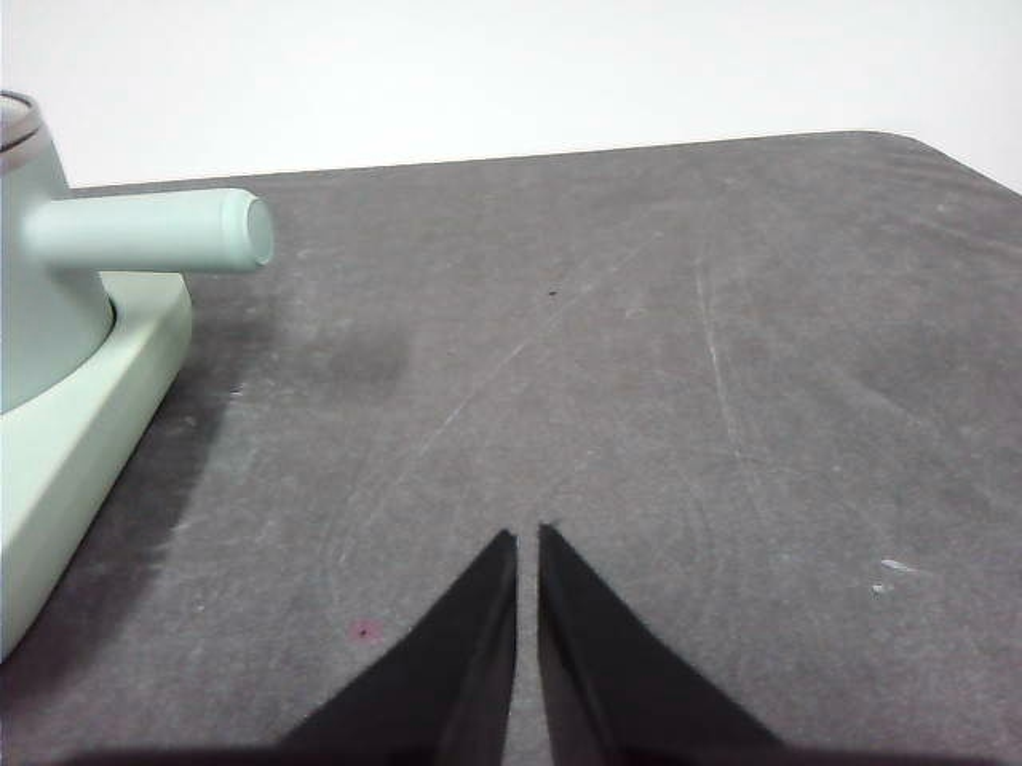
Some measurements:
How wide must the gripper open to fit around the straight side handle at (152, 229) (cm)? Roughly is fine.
3
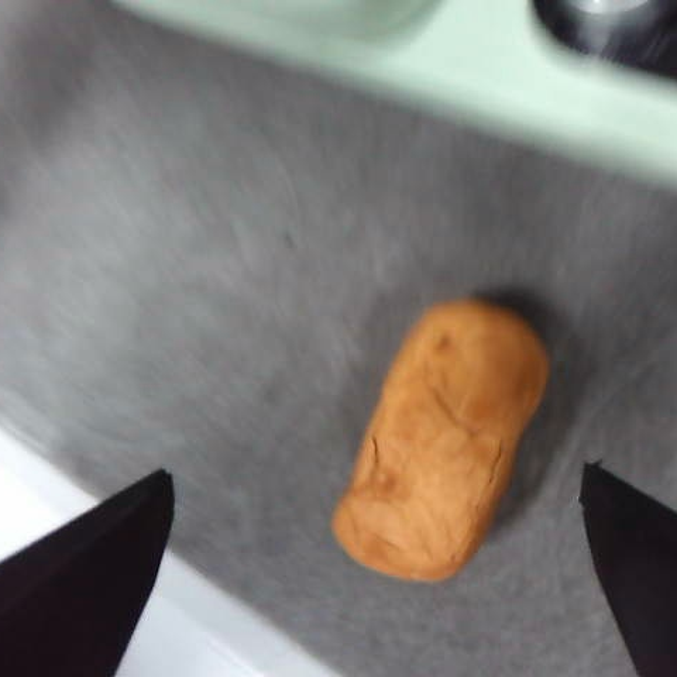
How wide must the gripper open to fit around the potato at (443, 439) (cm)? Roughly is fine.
4
